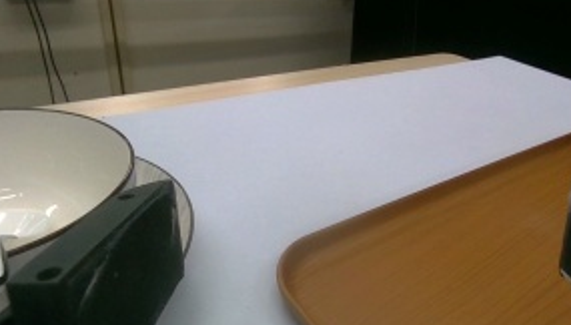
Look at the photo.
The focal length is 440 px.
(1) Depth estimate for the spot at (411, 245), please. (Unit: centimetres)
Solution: Around 25.5 cm.
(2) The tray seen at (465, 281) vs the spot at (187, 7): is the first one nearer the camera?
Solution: Yes.
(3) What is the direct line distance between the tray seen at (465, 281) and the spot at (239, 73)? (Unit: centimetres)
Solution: Around 154.2 cm.
